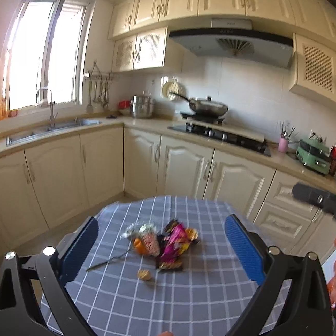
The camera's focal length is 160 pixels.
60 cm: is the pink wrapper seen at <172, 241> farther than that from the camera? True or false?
False.
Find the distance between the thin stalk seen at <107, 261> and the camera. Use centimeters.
The thin stalk seen at <107, 261> sits about 26.8 cm away.
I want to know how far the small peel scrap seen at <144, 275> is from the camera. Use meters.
Depth: 0.240 m.
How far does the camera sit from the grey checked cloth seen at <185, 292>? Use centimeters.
22.6 cm from the camera.
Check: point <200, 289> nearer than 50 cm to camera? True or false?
True.
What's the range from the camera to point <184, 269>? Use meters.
0.274 m.
